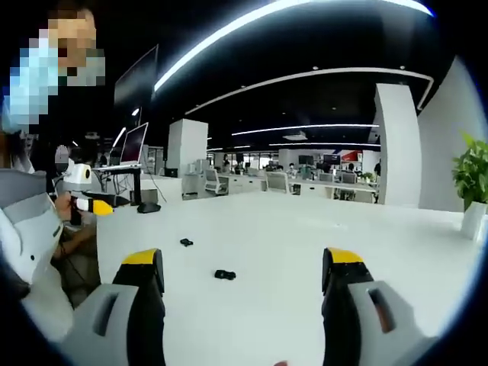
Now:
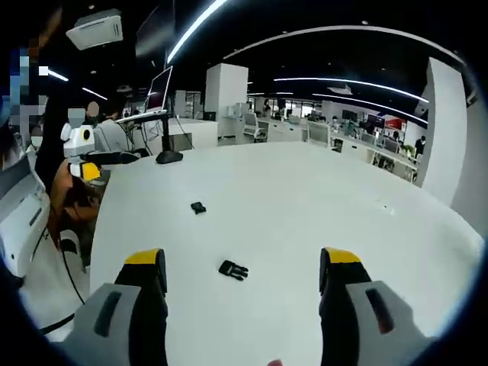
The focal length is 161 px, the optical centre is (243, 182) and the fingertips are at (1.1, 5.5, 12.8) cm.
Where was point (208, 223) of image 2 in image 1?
[196, 251]
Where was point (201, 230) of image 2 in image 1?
[194, 255]
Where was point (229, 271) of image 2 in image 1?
[222, 275]
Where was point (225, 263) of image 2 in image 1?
[217, 271]
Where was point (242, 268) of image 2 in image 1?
[231, 273]
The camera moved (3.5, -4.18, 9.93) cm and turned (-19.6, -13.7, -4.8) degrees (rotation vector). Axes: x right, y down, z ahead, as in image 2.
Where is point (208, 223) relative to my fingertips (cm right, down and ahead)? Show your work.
In image 1: (196, 251)
Lens distortion: too large to triangulate
Estimated depth ≈ 25.8 cm
Right of the camera ≈ -5.8 cm
Down from the camera ≈ 6.8 cm
Offset = (right, down, depth) - fingertips = (-5.8, 6.8, 25.8) - (1.1, 5.5, 12.8) = (-6.9, 1.3, 13.0) cm
Between the fingers? no
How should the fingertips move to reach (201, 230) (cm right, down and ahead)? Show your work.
In image 1: (194, 255)
Lens distortion: too large to triangulate
Estimated depth ≈ 23.9 cm
Right of the camera ≈ -6.6 cm
Down from the camera ≈ 7.6 cm
Offset = (right, down, depth) - fingertips = (-6.6, 7.6, 23.9) - (1.1, 5.5, 12.8) = (-7.7, 2.1, 11.1) cm
Between the fingers? no
